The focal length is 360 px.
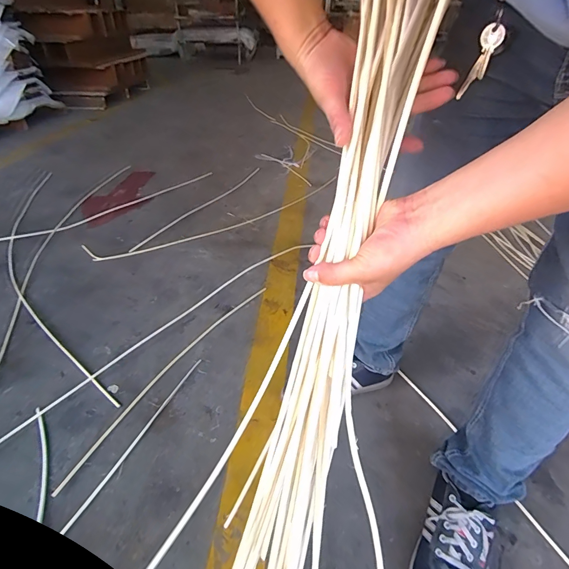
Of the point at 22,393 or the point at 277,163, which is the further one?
the point at 277,163

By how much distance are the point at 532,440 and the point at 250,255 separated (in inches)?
38.78

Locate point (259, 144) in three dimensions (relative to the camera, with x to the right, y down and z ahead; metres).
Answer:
(-0.169, -0.952, 2.435)

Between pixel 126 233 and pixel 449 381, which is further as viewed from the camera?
pixel 126 233

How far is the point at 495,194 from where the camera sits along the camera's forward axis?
295mm

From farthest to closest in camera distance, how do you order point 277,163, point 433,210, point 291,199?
1. point 277,163
2. point 291,199
3. point 433,210

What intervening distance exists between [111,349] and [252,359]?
1.224 ft

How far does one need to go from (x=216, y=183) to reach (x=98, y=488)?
59.36 inches

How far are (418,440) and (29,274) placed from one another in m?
1.271

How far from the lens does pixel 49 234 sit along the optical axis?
1399 millimetres

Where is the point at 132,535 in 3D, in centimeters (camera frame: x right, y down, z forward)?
(-26.1, 43.2, 61.5)

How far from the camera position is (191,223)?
1500 mm

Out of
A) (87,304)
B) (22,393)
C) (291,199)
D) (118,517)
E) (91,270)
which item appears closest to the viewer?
(118,517)

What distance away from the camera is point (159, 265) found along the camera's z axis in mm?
1261

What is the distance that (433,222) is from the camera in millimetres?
322

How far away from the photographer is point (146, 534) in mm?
618

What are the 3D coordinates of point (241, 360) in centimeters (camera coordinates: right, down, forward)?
(-11.1, 19.8, 93.3)

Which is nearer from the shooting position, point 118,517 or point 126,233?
point 118,517

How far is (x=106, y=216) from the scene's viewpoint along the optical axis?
1551mm

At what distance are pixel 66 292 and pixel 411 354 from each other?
105.8 centimetres

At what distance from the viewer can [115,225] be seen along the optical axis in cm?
147.9

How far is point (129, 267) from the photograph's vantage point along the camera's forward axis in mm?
1246

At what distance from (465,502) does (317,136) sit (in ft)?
7.943
